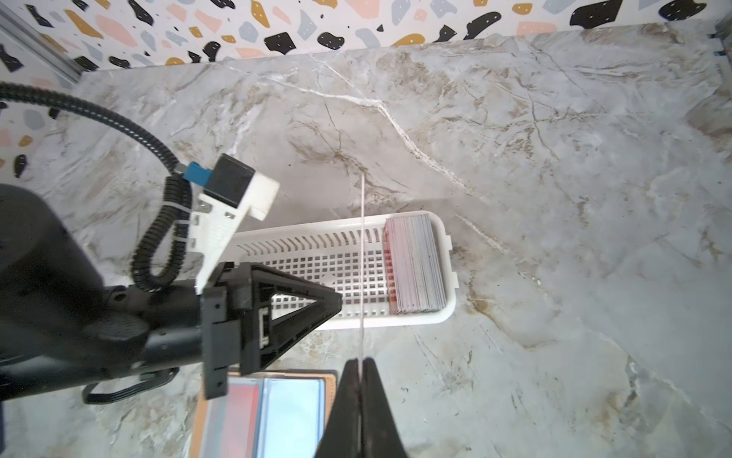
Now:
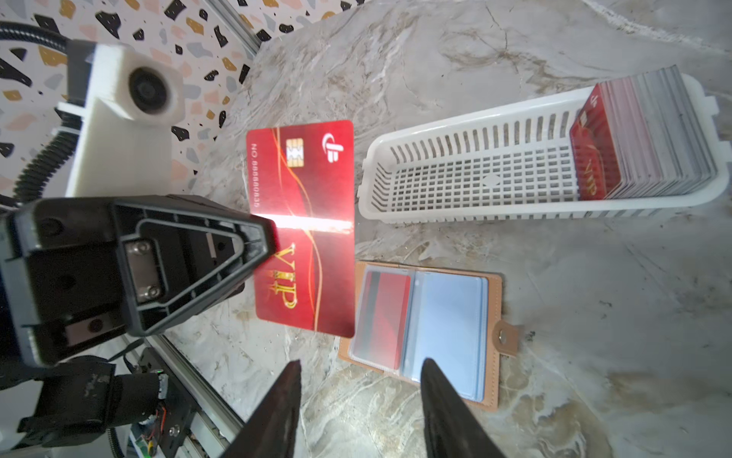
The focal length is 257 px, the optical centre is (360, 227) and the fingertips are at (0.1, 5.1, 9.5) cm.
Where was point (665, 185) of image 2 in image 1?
[421, 310]
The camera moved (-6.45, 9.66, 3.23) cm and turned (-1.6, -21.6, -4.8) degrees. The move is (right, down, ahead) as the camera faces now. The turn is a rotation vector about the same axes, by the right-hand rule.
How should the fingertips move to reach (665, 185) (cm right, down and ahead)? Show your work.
Match in image 1: (421, 310)
Lens distortion: small, but non-square pixels can throw off triangulation
Depth by eye ≈ 16.6 cm
Right of the camera ≈ 19.8 cm
Down from the camera ≈ -2.5 cm
Offset = (right, down, depth) - fingertips = (19.8, -2.5, 16.6) - (0.1, 5.1, 9.5) = (19.7, -7.6, 7.1) cm
Would closing now pinch that exact spot? no
